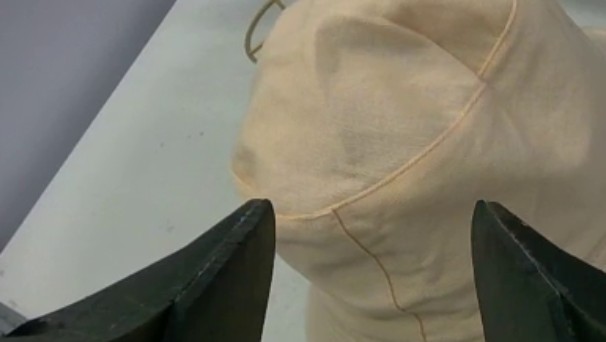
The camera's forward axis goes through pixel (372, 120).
What is the position of the tan hat expressed in the camera frame? Axes: x right, y down, z forward. Answer in centimetres. (2.1, -1.4, 23.7)
